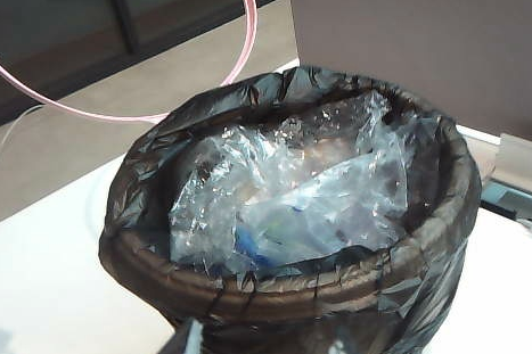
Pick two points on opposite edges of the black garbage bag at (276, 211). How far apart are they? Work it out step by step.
Physical span ≈ 23.9 cm
Opposite edges: (142, 136), (448, 308)
Apparent span = √((448 − 142)² + (308 − 136)²) = 351 px
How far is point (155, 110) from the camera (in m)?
2.60
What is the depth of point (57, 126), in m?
2.58
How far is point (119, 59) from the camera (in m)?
3.05
